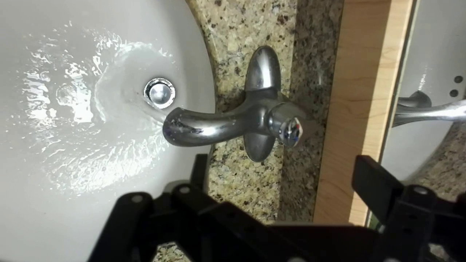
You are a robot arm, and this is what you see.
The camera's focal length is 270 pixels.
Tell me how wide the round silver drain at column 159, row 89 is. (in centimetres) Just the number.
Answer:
5.3
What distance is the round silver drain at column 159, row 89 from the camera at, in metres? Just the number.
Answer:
0.460
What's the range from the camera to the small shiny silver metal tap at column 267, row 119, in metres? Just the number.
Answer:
0.305
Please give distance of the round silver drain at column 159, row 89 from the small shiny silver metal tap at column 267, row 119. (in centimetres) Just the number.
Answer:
23.5
